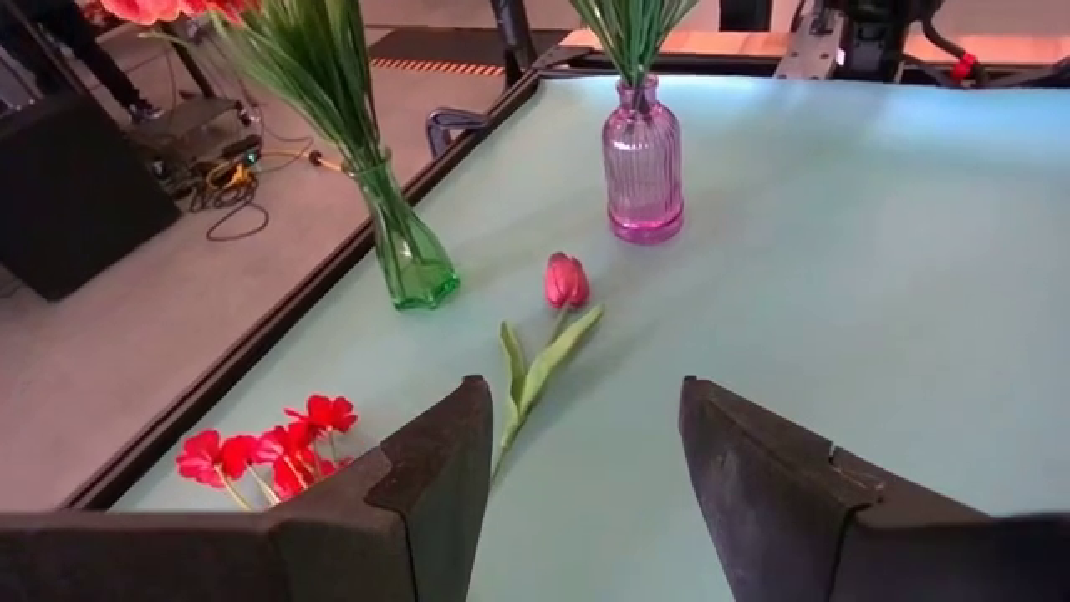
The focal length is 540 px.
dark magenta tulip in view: Yes.
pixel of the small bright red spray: 275,452
